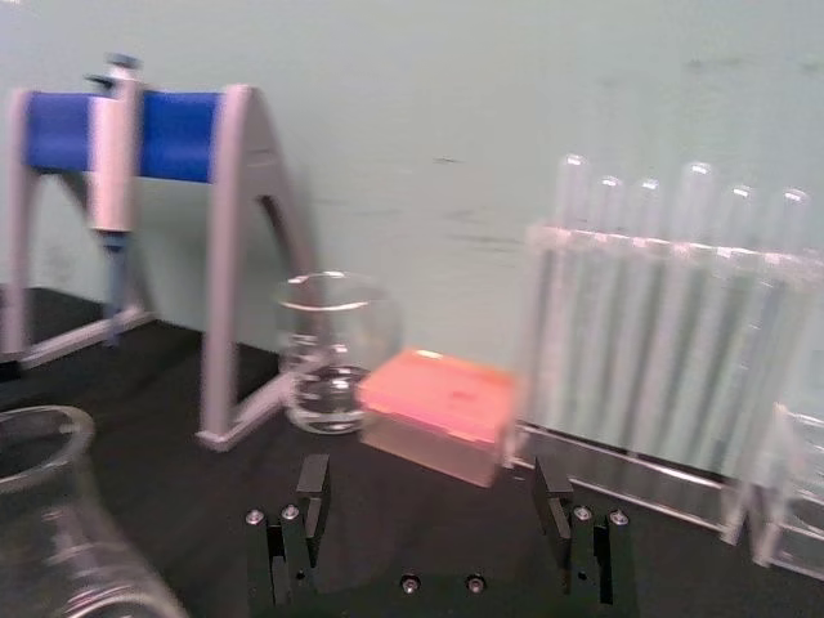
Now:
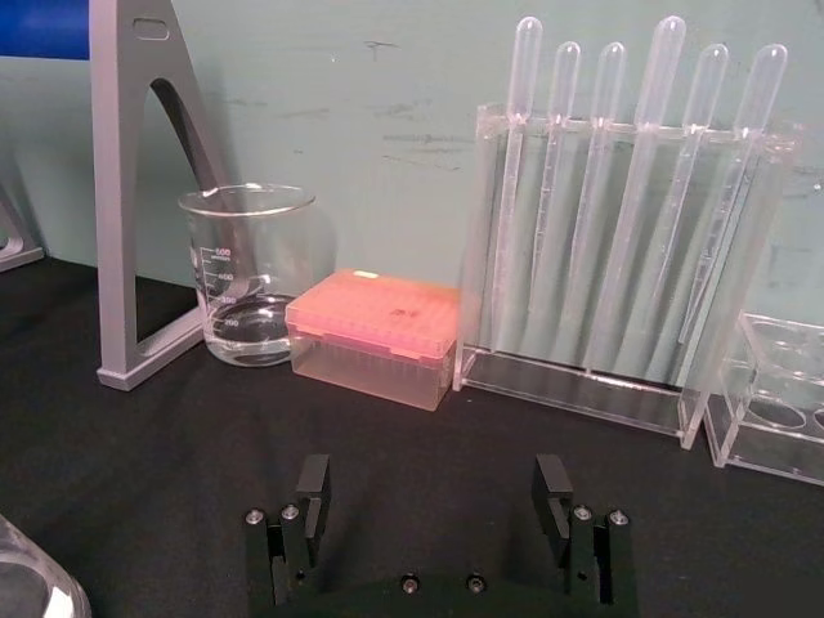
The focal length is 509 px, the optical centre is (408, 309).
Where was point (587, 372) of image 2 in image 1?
[634, 457]
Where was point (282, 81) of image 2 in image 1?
[362, 187]
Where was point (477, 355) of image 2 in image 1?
[528, 435]
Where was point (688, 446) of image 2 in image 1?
[730, 540]
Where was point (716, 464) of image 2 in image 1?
[754, 559]
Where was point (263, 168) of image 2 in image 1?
[342, 256]
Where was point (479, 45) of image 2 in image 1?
[533, 164]
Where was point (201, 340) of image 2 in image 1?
[284, 407]
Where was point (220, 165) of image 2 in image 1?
[307, 254]
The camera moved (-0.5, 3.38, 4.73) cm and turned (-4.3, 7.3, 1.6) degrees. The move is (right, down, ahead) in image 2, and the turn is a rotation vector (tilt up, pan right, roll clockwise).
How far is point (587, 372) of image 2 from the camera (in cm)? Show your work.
Match in image 1: (634, 457)
Lens distortion: small
Without the rotation = (634, 457) rotated by (4.3, -7.3, -1.6) degrees = (560, 406)
Parallax in y = 406 - 372 = 34 px
Pixels from centre = 406 - 309 = 97 px
Depth = (focal length * move down - pixels from centre * move ahead) / parallax = (509 * 3.38 - 97 * 4.73) / 34 = (1720.42 - 458.81) / 34 = 1261.61 / 34 = 37.1 cm
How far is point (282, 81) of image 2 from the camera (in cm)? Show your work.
Match in image 1: (362, 187)
Lens distortion: small
Without the rotation = (362, 187) rotated by (4.3, -7.3, -1.6) degrees = (290, 145)
Parallax in y = 145 - 81 = 64 px
Pixels from centre = 145 - 309 = -164 px
Depth = (focal length * move down - pixels from centre * move ahead) / parallax = (509 * 3.38 - (-164) * 4.73) / 64 = (1720.42 - (-775.72)) / 64 = 2496.14 / 64 = 39.0 cm
